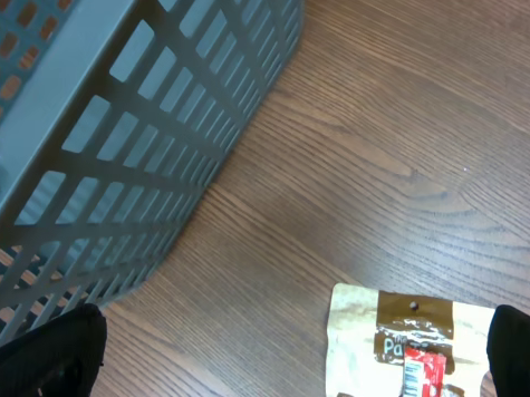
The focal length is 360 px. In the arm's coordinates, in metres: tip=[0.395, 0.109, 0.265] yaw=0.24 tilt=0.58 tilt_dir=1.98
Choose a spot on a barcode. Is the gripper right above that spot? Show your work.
Barcode: at (414, 373)
Where the gripper would land: (321, 262)
Offset right in the picture ≈ 0.081 m
Offset up in the picture ≈ -0.092 m
Picture right, in the arm's axes = (cos(yaw), sin(yaw)) = (cos(0.24), sin(0.24)) = (0.971, 0.238)
Picture up, in the arm's axes = (-sin(yaw), cos(yaw)) = (-0.238, 0.971)
Move = offset right × picture right + offset up × picture up = 0.081 × (0.971, 0.238) + (-0.092) × (-0.238, 0.971) = (0.101, -0.070) m
New position = tip + move = (0.395, 0.109) + (0.101, -0.070) = (0.496, 0.039) m
Distance to move = √(0.101² + (-0.070)²) = 0.123 m
Lined up (within 0.02 m)? 0.123 ≥ 0.02, so no
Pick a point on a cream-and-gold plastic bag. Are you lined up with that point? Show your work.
Cream-and-gold plastic bag: at (382, 320)
Where the gripper would land: (321, 262)
Offset right in the picture ≈ 0.057 m
Offset up in the picture ≈ -0.053 m
Picture right, in the arm's axes = (cos(yaw), sin(yaw)) = (cos(0.24), sin(0.24)) = (0.971, 0.238)
Picture up, in the arm's axes = (-sin(yaw), cos(yaw)) = (-0.238, 0.971)
Move = offset right × picture right + offset up × picture up = 0.057 × (0.971, 0.238) + (-0.053) × (-0.238, 0.971) = (0.068, -0.038) m
New position = tip + move = (0.395, 0.109) + (0.068, -0.038) = (0.463, 0.071) m
Distance to move = √(0.068² + (-0.038)²) = 0.078 m
Lined up (within 0.02 m)? 0.078 ≥ 0.02, so no
